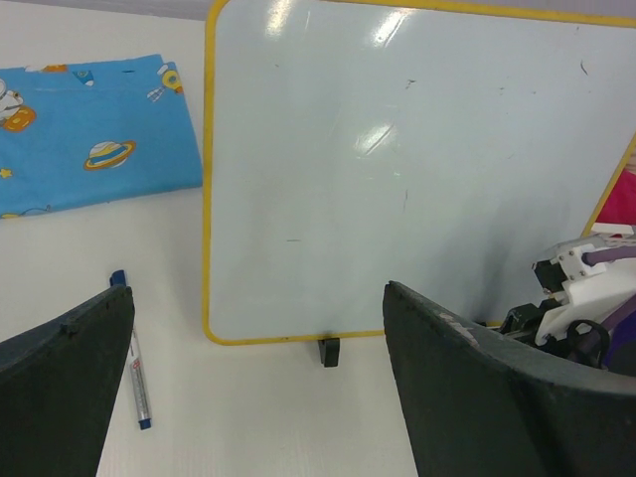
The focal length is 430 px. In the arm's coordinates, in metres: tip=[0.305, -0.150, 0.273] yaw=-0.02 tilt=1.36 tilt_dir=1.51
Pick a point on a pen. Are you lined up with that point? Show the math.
Pen: pixel (139, 377)
Spot straight below the gripper: (201, 394)
Offset right in the picture ≈ -0.055 m
Offset up in the picture ≈ 0.013 m
Picture right, in the arm's axes = (cos(yaw), sin(yaw)) = (cos(-0.02), sin(-0.02)) = (1.000, -0.020)
Picture up, in the arm's axes = (-sin(yaw), cos(yaw)) = (0.020, 1.000)
Move = offset right × picture right + offset up × picture up = -0.055 × (1.000, -0.020) + 0.013 × (0.020, 1.000) = (-0.055, 0.014) m
New position = tip + move = (0.305, -0.150) + (-0.055, 0.014) = (0.250, -0.136) m
Distance to move = √((-0.055)² + 0.014²) = 0.057 m
Lined up (within 0.02 m)? 0.057 ≥ 0.02, so no
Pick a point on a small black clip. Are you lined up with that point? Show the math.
Small black clip: pixel (330, 345)
Spot straight below the gripper: (201, 394)
Offset right in the picture ≈ 0.110 m
Offset up in the picture ≈ 0.041 m
Picture right, in the arm's axes = (cos(yaw), sin(yaw)) = (cos(-0.02), sin(-0.02)) = (1.000, -0.020)
Picture up, in the arm's axes = (-sin(yaw), cos(yaw)) = (0.020, 1.000)
Move = offset right × picture right + offset up × picture up = 0.110 × (1.000, -0.020) + 0.041 × (0.020, 1.000) = (0.111, 0.039) m
New position = tip + move = (0.305, -0.150) + (0.111, 0.039) = (0.416, -0.111) m
Distance to move = √(0.111² + 0.039²) = 0.118 m
Lined up (within 0.02 m)? 0.118 ≥ 0.02, so no
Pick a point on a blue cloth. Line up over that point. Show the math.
Blue cloth: pixel (28, 141)
Spot straight below the gripper: (201, 394)
Offset right in the picture ≈ -0.193 m
Offset up in the picture ≈ 0.237 m
Picture right, in the arm's axes = (cos(yaw), sin(yaw)) = (cos(-0.02), sin(-0.02)) = (1.000, -0.020)
Picture up, in the arm's axes = (-sin(yaw), cos(yaw)) = (0.020, 1.000)
Move = offset right × picture right + offset up × picture up = -0.193 × (1.000, -0.020) + 0.237 × (0.020, 1.000) = (-0.188, 0.241) m
New position = tip + move = (0.305, -0.150) + (-0.188, 0.241) = (0.117, 0.091) m
Distance to move = √((-0.188)² + 0.241²) = 0.306 m
Lined up before the move (within 0.02 m)? 0.306 ≥ 0.02, so no
